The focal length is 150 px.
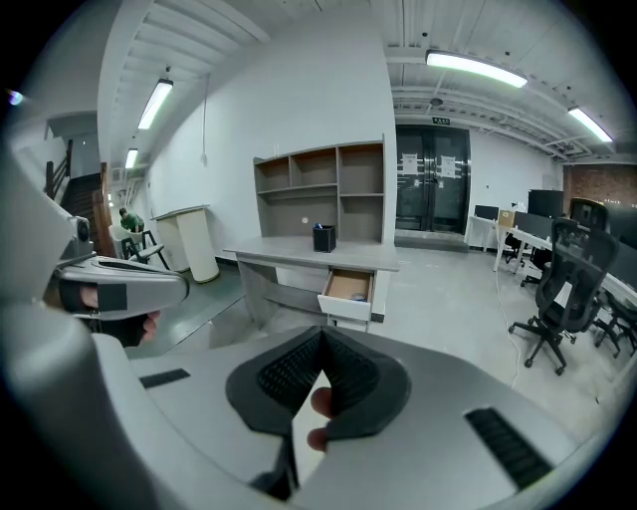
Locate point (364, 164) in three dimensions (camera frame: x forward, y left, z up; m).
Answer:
(0.807, -0.257, 0.535)

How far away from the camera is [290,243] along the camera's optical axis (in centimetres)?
89.6

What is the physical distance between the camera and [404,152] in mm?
2698

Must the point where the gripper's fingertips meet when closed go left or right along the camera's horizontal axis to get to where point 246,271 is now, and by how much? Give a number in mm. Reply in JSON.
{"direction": "left", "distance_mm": 505}

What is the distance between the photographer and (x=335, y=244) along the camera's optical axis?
845 mm

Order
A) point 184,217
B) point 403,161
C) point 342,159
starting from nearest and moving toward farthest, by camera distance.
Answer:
point 342,159
point 184,217
point 403,161

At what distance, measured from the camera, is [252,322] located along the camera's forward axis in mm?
1184

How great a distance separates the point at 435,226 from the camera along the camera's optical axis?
2.96 meters

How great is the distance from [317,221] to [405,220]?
2.96 m

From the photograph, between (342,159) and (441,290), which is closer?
(342,159)

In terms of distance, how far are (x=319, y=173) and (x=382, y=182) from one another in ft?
1.32

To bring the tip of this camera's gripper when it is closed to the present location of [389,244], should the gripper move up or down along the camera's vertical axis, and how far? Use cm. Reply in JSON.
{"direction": "up", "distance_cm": 10.7}

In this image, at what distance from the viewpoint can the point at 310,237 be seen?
1.03m

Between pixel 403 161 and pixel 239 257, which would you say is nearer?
pixel 239 257

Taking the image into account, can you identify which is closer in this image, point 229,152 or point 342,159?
point 342,159

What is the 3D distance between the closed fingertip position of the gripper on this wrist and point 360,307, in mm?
456

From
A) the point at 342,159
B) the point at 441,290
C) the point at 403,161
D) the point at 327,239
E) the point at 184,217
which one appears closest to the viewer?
the point at 327,239

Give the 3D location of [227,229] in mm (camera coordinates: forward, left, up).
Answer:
(1467, 1024, 266)

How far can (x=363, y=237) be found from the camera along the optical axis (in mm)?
956

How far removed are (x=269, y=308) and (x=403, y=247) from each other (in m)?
2.86

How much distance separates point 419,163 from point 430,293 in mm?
2854

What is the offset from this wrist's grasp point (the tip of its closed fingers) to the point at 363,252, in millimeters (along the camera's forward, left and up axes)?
(590, -205, 61)

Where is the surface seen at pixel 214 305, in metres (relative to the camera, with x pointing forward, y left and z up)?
(1.018, 0.855, -0.407)

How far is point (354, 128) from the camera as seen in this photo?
75.8 cm

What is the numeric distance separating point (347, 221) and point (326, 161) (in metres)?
0.41

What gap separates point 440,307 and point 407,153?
3.18m

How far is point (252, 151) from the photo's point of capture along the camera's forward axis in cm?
105.7
